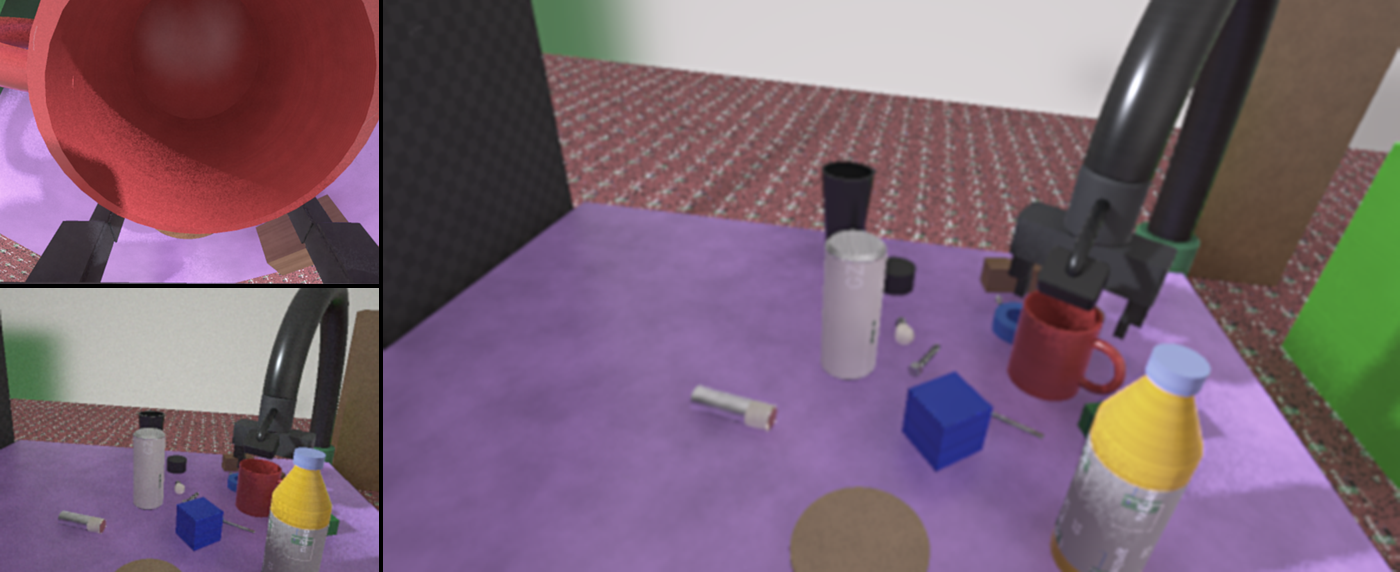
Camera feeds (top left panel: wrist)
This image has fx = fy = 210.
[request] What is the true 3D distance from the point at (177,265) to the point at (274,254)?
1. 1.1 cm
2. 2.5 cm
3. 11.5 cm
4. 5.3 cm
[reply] 3
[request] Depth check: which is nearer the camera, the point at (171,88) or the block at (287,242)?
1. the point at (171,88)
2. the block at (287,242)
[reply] 1
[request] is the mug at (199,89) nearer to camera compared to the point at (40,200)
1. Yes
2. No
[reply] 1
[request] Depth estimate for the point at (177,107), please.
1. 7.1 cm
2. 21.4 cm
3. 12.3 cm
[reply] 3
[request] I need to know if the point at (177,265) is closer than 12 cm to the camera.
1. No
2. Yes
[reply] 1
